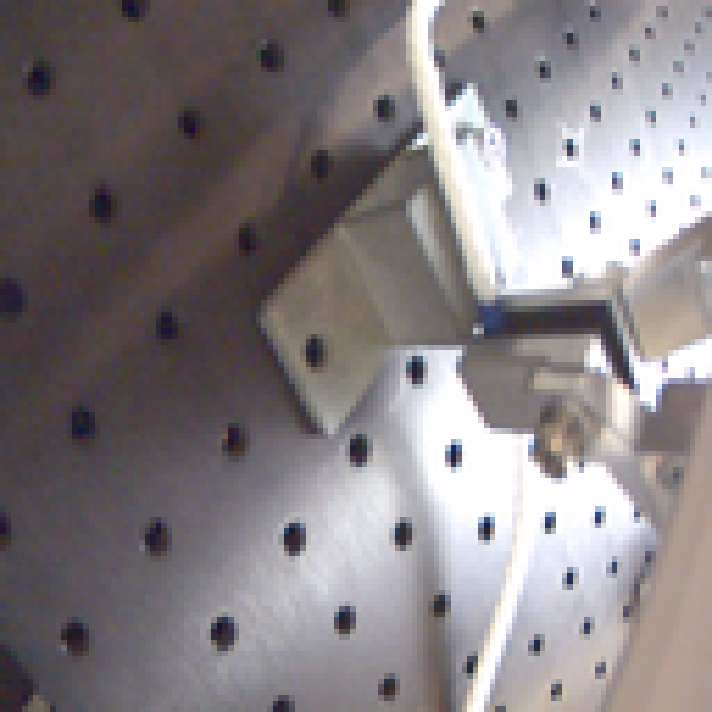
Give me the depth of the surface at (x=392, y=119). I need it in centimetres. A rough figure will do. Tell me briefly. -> In this image, the depth of the surface at (x=392, y=119) is roughly 16 cm.
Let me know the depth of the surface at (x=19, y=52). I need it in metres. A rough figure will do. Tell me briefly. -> In this image, the depth of the surface at (x=19, y=52) is roughly 0.10 m.
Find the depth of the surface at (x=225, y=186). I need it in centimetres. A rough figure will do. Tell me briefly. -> The range from the camera to the surface at (x=225, y=186) is 13 cm.
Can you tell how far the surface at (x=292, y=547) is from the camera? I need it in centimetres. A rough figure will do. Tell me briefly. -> In this image, the depth of the surface at (x=292, y=547) is roughly 15 cm.
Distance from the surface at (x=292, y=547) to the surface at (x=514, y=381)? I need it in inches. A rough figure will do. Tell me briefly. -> The distance from the surface at (x=514, y=381) to the surface at (x=292, y=547) is 3 in.
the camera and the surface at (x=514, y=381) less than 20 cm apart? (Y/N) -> Y.
